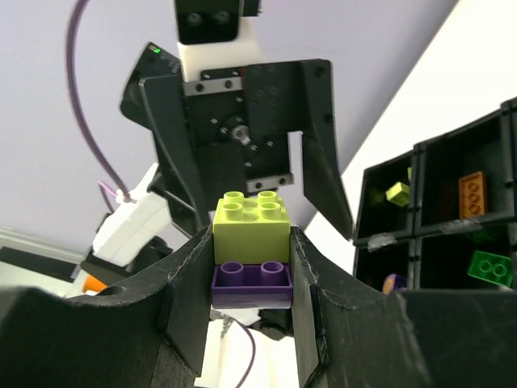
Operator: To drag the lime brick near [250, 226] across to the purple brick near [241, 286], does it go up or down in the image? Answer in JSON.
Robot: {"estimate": "down"}
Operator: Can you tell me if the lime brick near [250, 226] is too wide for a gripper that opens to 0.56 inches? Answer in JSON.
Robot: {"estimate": true}
